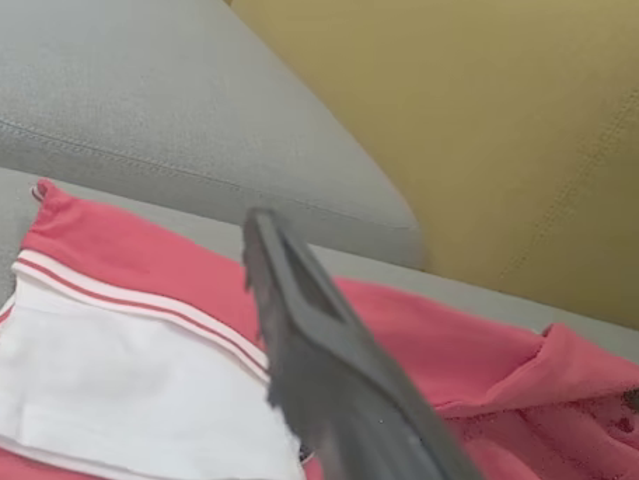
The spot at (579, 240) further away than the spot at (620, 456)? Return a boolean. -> true
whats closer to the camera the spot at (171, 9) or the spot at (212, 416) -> the spot at (212, 416)
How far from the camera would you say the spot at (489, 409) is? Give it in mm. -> 354 mm
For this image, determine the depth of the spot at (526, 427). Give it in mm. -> 379 mm
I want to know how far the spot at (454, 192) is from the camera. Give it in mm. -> 867 mm
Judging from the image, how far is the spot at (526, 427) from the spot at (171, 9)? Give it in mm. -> 903 mm
